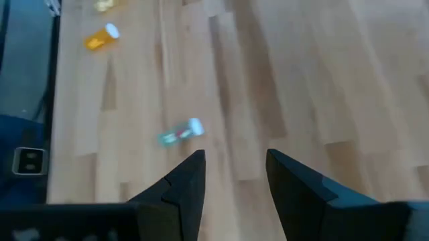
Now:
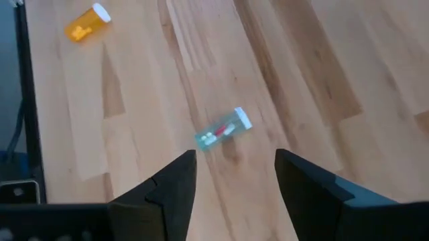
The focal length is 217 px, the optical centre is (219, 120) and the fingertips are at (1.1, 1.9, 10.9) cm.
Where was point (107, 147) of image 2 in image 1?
[99, 134]
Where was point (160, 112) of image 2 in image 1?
[140, 113]
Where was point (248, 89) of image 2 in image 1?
[206, 105]
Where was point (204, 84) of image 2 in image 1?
[176, 96]
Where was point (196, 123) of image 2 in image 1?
[164, 125]
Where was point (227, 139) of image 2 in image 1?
[184, 141]
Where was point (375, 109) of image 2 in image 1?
[297, 135]
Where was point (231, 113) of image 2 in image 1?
[189, 121]
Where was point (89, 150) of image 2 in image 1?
[86, 134]
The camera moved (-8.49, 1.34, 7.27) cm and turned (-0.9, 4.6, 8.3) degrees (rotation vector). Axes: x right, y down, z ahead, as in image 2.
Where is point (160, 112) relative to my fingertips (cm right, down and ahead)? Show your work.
Match in image 1: (140, 113)
Lens distortion: small
Without the rotation = (140, 113) rotated by (0.9, -4.6, -8.3) degrees = (119, 122)
Disparity in x = 119 - 160 = -41 px
Pixels from centre = 119 - 219 = -100 px
Depth = (focal length × move right - pixels from centre × move ahead) / disparity = (217 × (-8.49) - (-100) × 7.27) / (-41) = (-1842.33 - (-727)) / (-41) = -1115.33 / (-41) = 27.2 cm
Right of the camera = (x - centre x) × depth / focal length = (160 - 219) × 27.2 / 217 = -7.4 cm
Down from the camera = (y - centre y) × depth / focal length = (112 - 120) × 27.2 / 217 = -1.0 cm
From the fingertips = (right, down, depth) - fingertips = (-7.4, -1.0, 27.2) - (1.1, 1.9, 10.9) = (-8.5, -2.9, 16.3) cm
Between the fingers? no
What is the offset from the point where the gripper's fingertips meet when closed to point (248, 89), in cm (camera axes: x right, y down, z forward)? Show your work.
Match in image 1: (206, 105)
Lens distortion: small
Without the rotation = (206, 105) rotated by (0.9, -4.6, -8.3) degrees = (186, 105)
Disparity in x = 186 - 248 = -62 px
Pixels from centre = 186 - 219 = -33 px
Depth = (focal length × move right - pixels from centre × move ahead) / disparity = (217 × (-8.49) - (-33) × 7.27) / (-62) = (-1842.33 - (-239.91)) / (-62) = -1602.42 / (-62) = 25.8 cm
Right of the camera = (x - centre x) × depth / focal length = (248 - 219) × 25.8 / 217 = 3.4 cm
Down from the camera = (y - centre y) × depth / focal length = (89 - 120) × 25.8 / 217 = -3.7 cm
From the fingertips = (right, down, depth) - fingertips = (3.4, -3.7, 25.8) - (1.1, 1.9, 10.9) = (2.3, -5.6, 14.9) cm
Between the fingers? no
